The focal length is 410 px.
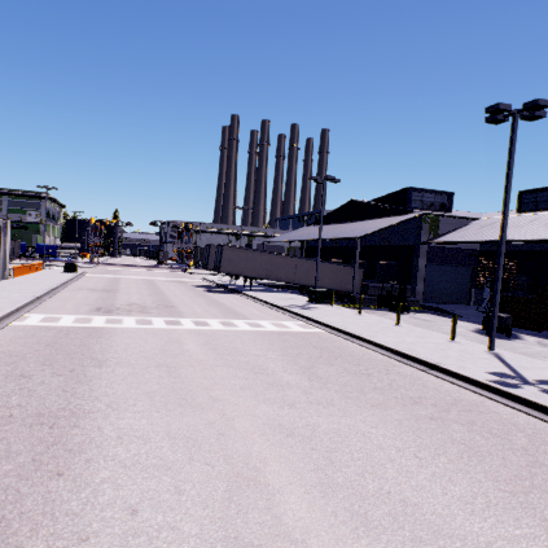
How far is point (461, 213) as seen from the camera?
151ft

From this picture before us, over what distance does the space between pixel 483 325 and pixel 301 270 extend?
774 inches

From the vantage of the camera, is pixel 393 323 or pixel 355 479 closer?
pixel 355 479

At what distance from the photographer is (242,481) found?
20.9ft

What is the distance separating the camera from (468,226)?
1473 inches

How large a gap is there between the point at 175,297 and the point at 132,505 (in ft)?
87.2

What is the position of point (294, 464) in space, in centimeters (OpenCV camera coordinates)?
(32, 328, 712)

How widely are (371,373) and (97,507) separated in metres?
10.1

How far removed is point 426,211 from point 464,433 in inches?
1244

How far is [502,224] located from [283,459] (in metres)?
15.2

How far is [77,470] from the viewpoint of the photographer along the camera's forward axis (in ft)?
19.9

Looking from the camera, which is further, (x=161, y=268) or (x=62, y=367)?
(x=161, y=268)

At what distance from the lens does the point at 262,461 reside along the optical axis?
708 cm

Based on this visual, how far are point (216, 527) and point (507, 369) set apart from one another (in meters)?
12.9

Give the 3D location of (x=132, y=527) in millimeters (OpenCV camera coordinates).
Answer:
(-1783, 3195, 4979)

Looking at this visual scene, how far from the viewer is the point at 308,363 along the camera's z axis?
14.3m

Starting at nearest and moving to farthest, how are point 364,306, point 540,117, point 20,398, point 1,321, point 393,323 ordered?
point 20,398
point 1,321
point 540,117
point 393,323
point 364,306

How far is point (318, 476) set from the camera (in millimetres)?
6828

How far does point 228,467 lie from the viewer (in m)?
6.76

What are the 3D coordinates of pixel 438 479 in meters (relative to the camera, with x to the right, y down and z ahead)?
(2.69, 3.45, 7.19)

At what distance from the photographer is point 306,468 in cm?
704

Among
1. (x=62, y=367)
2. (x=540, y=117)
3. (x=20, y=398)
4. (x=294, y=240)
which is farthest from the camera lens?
(x=294, y=240)

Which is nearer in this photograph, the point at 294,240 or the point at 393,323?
the point at 393,323
